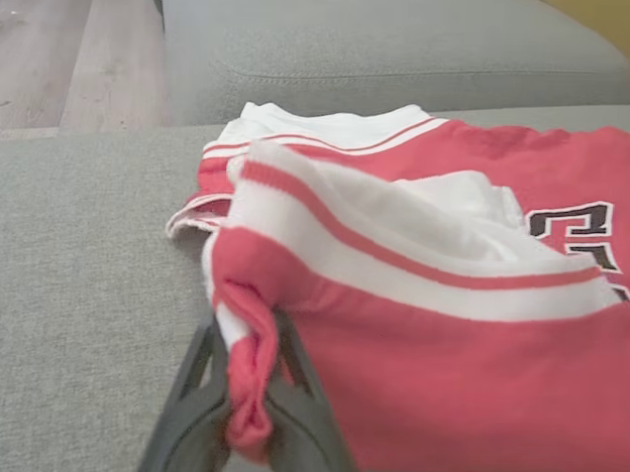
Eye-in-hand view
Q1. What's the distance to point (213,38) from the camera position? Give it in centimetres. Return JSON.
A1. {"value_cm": 60.5}

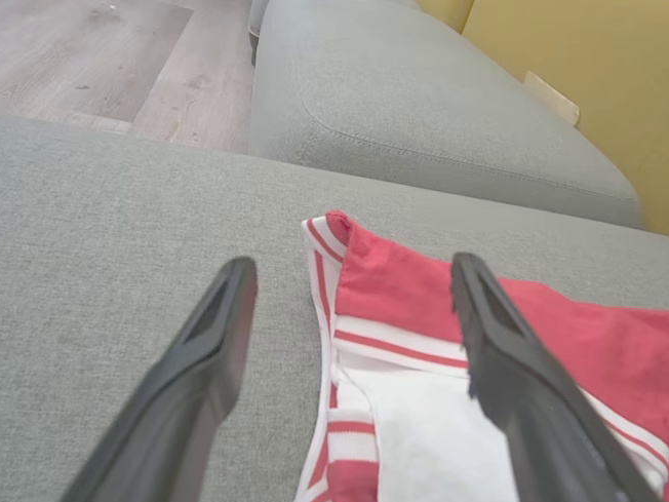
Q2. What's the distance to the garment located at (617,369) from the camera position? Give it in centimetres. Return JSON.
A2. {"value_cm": 24.3}

